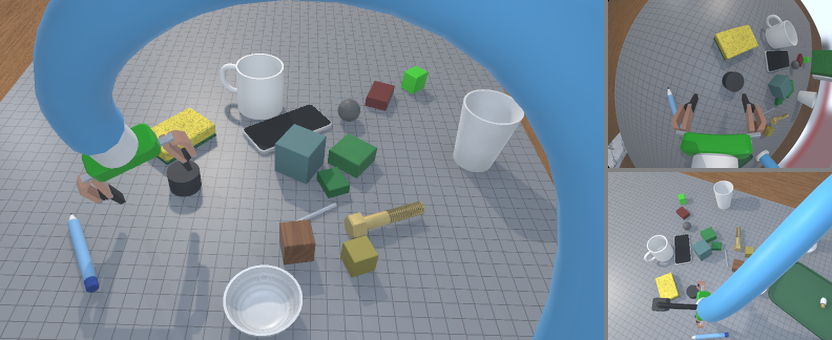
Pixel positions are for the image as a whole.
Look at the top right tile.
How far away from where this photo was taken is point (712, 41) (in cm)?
19.7

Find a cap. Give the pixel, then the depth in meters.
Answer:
[733, 81], 0.196 meters

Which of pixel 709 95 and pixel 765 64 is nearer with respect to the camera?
pixel 709 95

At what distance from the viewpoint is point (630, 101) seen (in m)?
0.158

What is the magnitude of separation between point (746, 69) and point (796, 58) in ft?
1.029

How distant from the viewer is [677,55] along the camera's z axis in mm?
182

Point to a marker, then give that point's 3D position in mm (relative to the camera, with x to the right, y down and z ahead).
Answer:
[672, 102], at (-113, 44, 183)

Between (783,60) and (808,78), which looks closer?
(783,60)

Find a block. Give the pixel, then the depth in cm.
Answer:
(780, 86), 21.1 cm

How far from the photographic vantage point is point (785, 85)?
0.213 metres

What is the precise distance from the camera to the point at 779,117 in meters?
0.290

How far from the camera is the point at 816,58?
822 mm

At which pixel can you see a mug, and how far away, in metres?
(780, 34), 0.177 metres

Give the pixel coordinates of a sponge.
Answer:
(735, 41)

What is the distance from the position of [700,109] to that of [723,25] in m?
0.233

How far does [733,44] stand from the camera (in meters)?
0.185

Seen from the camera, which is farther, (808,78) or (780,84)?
(808,78)

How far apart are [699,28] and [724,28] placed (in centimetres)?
6.8

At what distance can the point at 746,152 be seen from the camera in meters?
0.066

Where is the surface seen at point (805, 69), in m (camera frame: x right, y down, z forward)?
(0.533, -0.092, 0.344)

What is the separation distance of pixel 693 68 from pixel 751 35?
172mm

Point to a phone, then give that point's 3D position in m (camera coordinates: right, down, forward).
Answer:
(776, 60), at (0.195, -0.083, 0.248)

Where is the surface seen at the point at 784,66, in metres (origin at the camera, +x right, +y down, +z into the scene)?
(0.249, -0.066, 0.265)
